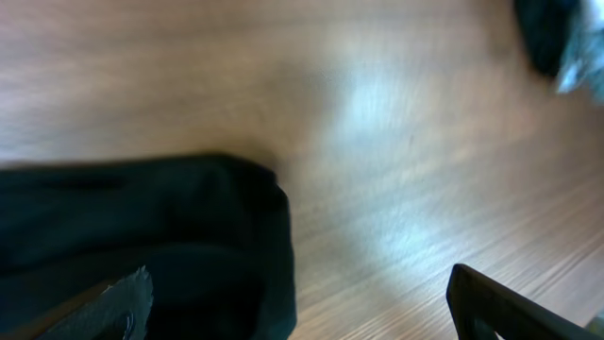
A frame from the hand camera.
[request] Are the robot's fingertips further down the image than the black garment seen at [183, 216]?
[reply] yes
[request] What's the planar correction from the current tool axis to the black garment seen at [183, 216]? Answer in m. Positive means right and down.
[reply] -0.082, 0.049
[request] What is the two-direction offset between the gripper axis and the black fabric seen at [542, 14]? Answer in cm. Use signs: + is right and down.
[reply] 26.8, -8.0
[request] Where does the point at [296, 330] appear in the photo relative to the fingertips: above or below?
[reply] below
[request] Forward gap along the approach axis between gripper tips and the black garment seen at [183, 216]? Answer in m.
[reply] 0.105
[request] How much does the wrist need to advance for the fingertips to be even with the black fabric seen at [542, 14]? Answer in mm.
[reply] 312
